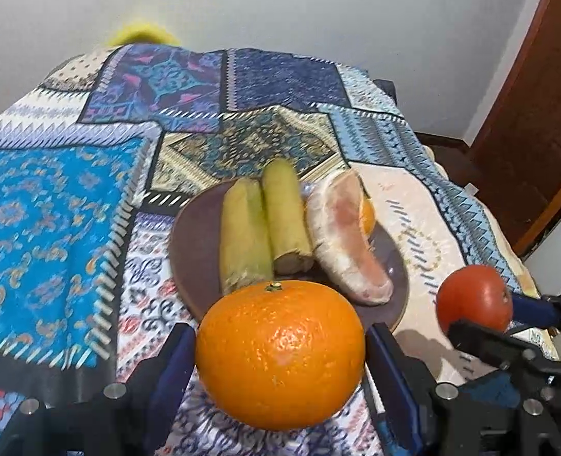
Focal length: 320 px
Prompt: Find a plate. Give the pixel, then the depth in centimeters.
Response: column 192, row 244, 23.3 cm

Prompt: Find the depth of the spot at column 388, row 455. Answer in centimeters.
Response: The camera depth at the spot at column 388, row 455 is 15.8 cm.

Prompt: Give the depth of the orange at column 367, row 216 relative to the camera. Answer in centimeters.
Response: The distance from the camera to the orange at column 367, row 216 is 25.6 cm.

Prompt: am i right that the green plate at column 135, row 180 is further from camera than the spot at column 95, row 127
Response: I can't tell, because I don't see any green plate.

